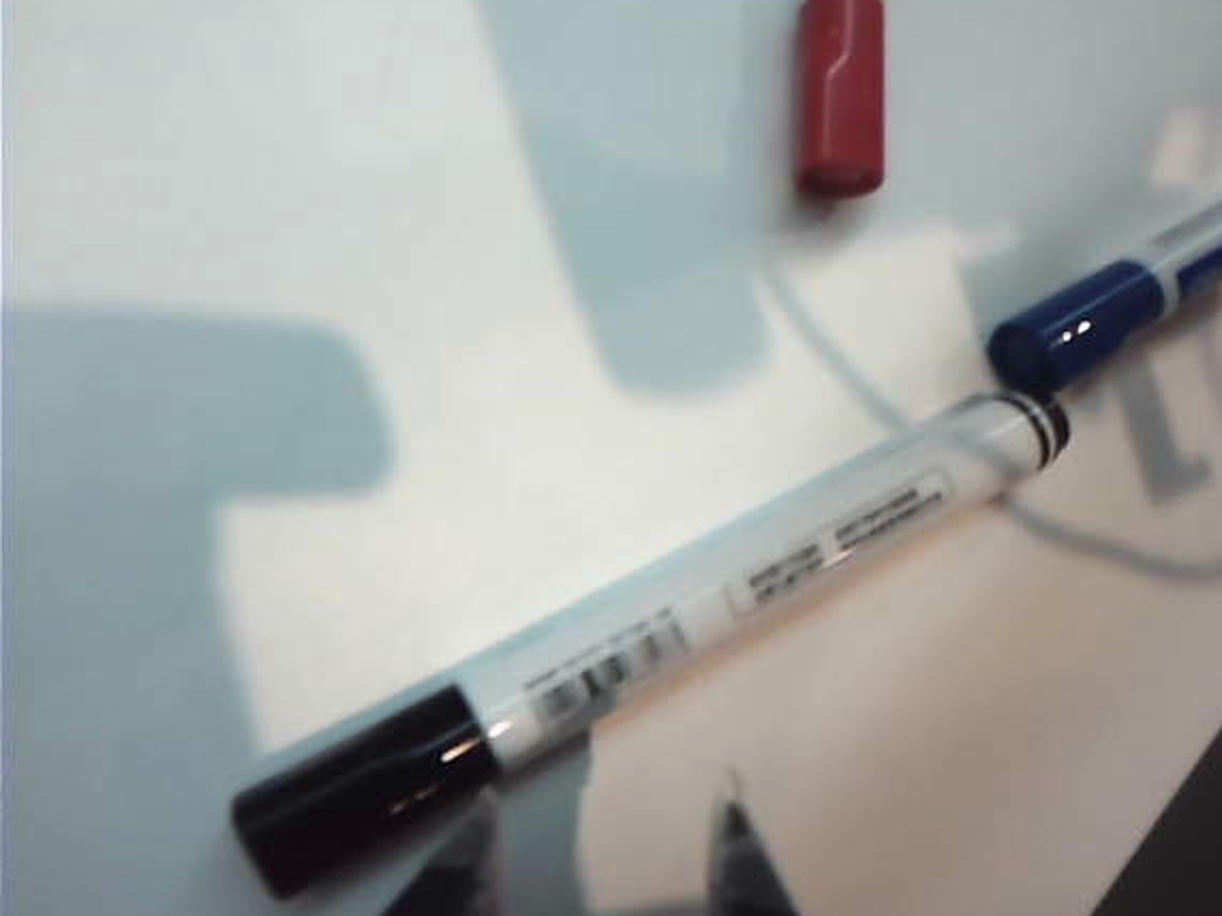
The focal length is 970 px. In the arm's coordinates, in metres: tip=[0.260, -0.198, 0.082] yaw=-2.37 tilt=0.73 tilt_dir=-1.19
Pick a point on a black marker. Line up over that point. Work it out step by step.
Black marker: pixel (643, 632)
Where the gripper would land: (534, 770)
Gap right in the image ~ 0.015 m
Gap up in the image ~ 0.019 m
Image right, in the arm's axes = (cos(yaw), sin(yaw)) = (cos(-2.37), sin(-2.37)) = (-0.717, -0.697)
Image up, in the arm's axes = (-sin(yaw), cos(yaw)) = (0.697, -0.717)
Move = gap right * image right + gap up * image up = 0.015 * (-0.717, -0.697) + 0.019 * (0.697, -0.717) = (0.002, -0.024) m
New position = tip + move = (0.260, -0.198) + (0.002, -0.024) = (0.262, -0.222) m
Distance to move = sqrt(0.002**2 + (-0.024)**2) = 0.024 m
Already lined up (within 0.02 m)? 0.024 >= 0.02, so no
